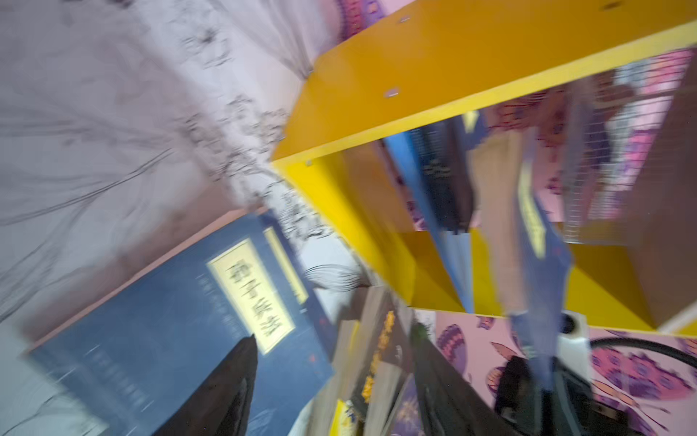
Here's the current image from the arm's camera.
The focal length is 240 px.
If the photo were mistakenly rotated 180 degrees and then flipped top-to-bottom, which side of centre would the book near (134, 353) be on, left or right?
Right
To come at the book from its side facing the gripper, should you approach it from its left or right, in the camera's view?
Right
